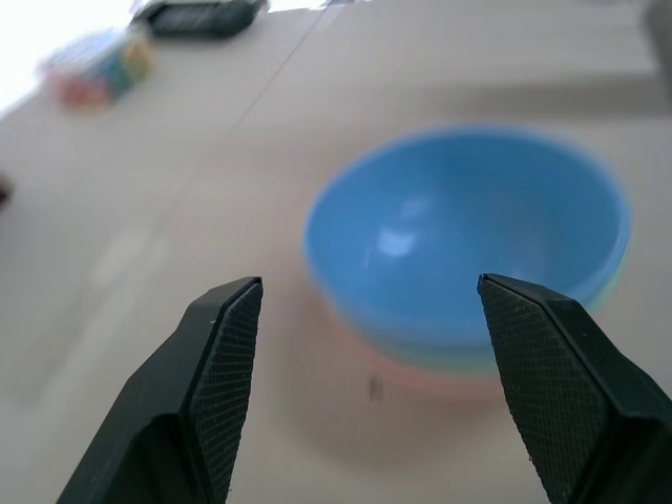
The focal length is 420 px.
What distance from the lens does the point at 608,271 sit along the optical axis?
0.17 meters

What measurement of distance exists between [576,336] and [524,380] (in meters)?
0.02

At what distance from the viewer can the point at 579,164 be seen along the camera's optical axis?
20.6cm

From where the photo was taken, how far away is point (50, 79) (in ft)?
1.76

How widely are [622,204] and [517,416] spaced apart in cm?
14.8

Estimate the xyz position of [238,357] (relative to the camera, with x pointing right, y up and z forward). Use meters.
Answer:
(-0.019, -0.020, 0.081)

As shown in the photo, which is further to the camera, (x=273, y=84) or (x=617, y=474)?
(x=273, y=84)

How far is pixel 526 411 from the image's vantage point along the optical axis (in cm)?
7.9

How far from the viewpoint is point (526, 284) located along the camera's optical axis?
90mm

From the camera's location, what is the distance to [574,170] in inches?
8.20

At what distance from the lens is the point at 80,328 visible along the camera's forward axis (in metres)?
0.31

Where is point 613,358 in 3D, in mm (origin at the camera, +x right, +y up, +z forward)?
(43, -16, 64)

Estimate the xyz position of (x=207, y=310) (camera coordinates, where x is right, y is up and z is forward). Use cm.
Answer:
(-2.4, -1.1, 7.9)

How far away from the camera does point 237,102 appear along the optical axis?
1.624ft

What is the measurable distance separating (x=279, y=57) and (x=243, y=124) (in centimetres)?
16.3

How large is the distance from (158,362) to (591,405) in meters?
0.07

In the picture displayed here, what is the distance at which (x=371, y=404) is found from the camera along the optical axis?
221 mm

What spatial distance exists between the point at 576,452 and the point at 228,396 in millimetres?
58

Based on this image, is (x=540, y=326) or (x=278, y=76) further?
(x=278, y=76)

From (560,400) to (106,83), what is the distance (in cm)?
64.9
